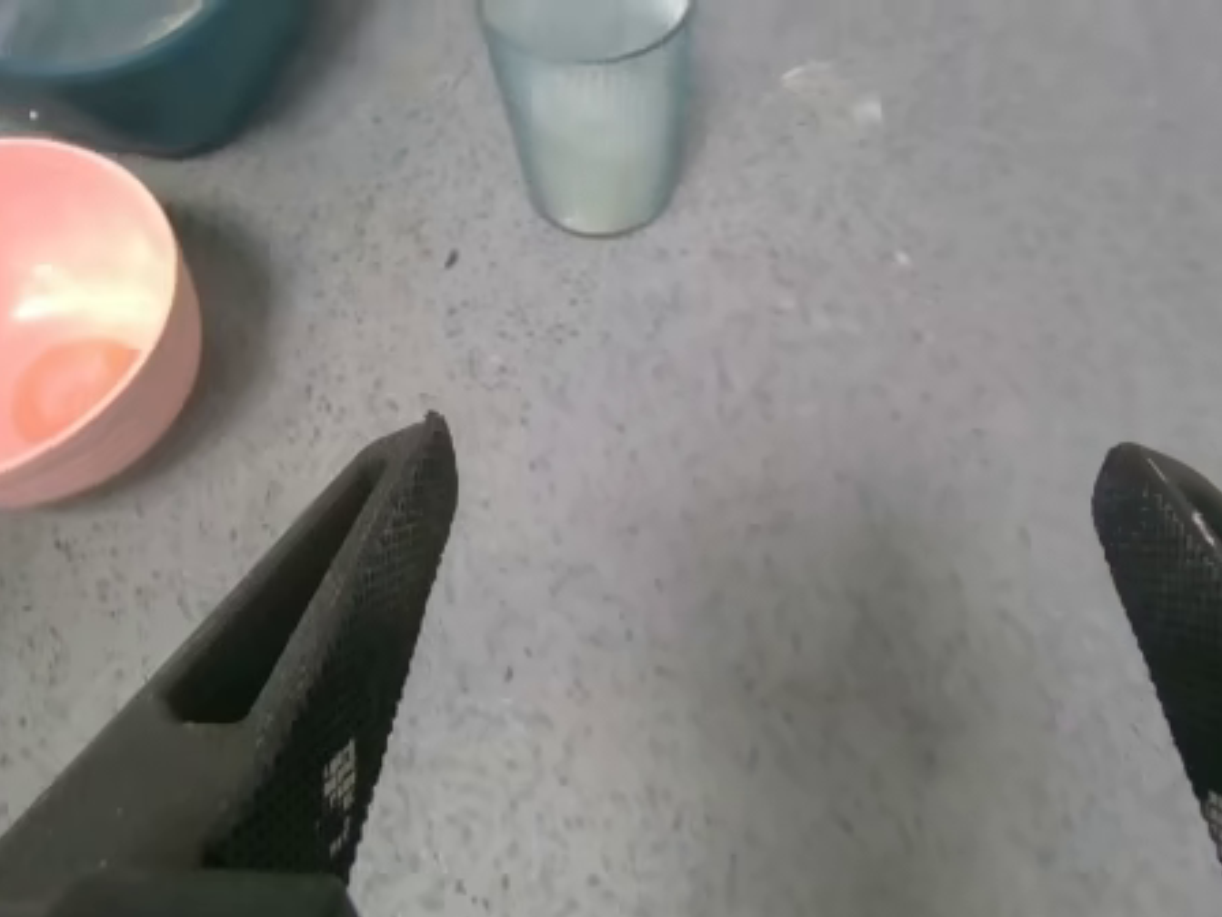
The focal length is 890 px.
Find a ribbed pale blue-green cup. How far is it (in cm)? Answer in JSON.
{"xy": [582, 64], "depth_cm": 32.0}
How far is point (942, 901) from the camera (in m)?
0.316
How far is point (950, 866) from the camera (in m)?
0.321
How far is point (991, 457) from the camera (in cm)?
38.5
